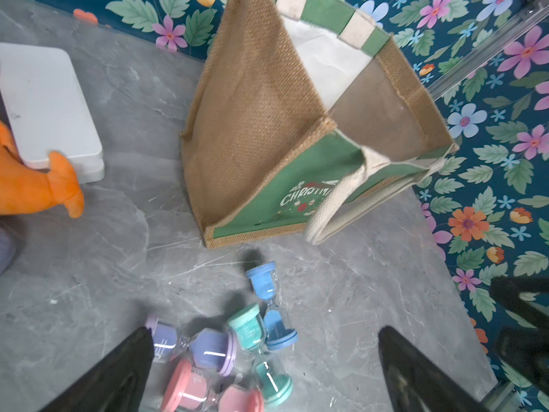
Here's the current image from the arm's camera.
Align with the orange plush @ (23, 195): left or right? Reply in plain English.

With the gripper as reference, the orange plush @ (23, 195) sits to the left.

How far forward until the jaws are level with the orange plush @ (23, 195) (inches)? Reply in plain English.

Looking down the gripper's axis, the fingertips are behind the orange plush @ (23, 195) by 5.2 in.

